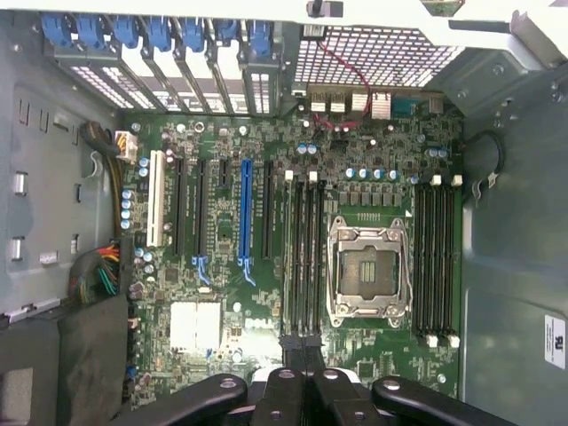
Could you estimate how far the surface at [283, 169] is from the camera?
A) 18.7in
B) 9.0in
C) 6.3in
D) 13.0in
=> D) 13.0in
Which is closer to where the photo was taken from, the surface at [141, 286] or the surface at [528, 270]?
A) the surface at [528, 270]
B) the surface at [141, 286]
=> A) the surface at [528, 270]
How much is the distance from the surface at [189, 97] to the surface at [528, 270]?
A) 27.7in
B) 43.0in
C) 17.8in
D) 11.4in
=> D) 11.4in
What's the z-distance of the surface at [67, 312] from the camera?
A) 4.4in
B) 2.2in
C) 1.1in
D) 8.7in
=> D) 8.7in
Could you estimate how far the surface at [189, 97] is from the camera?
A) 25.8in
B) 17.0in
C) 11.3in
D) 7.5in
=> C) 11.3in
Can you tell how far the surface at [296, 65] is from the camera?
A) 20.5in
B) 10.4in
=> B) 10.4in
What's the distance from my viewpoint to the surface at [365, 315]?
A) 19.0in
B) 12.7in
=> B) 12.7in
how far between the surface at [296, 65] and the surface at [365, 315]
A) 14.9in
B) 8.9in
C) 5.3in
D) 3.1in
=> B) 8.9in
